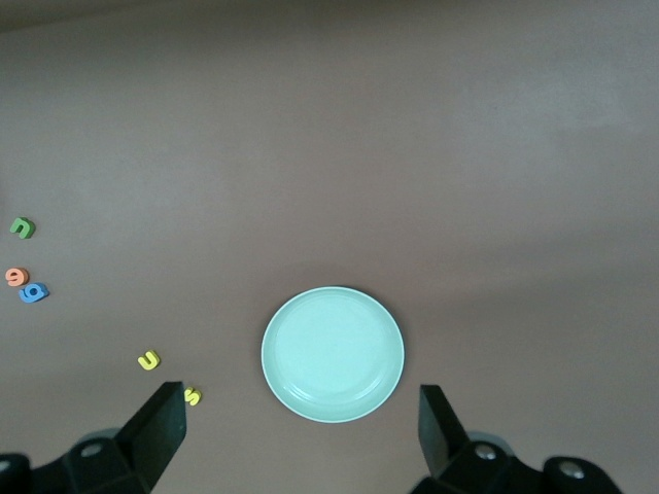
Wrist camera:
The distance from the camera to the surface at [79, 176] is 21 in.
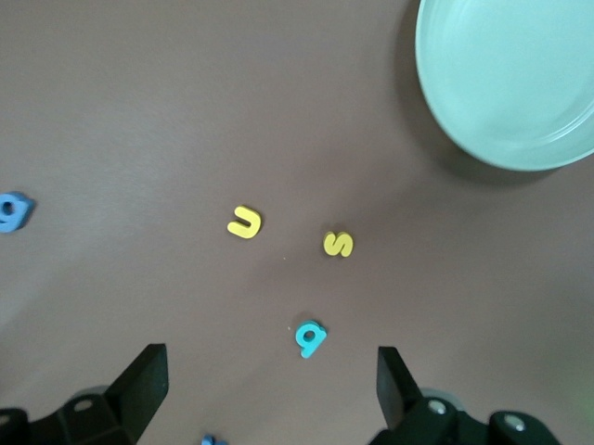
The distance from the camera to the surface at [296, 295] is 13 in.
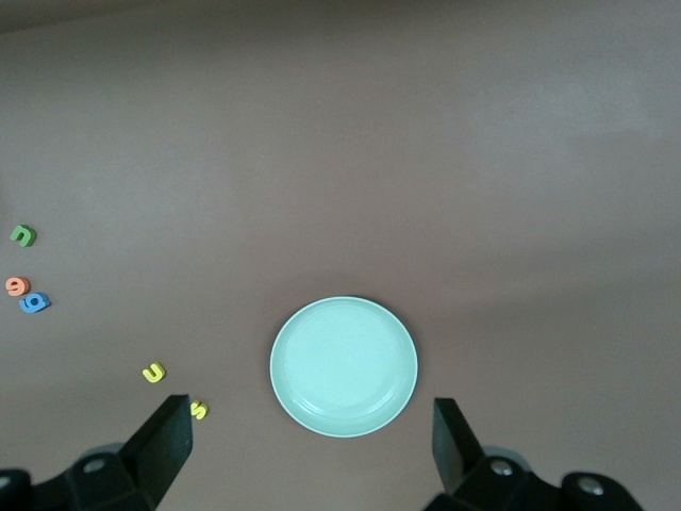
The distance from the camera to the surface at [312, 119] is 21 in.
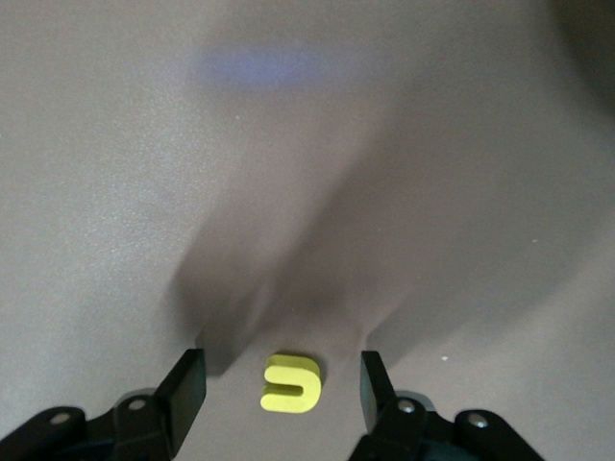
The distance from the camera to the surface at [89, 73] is 5 in.
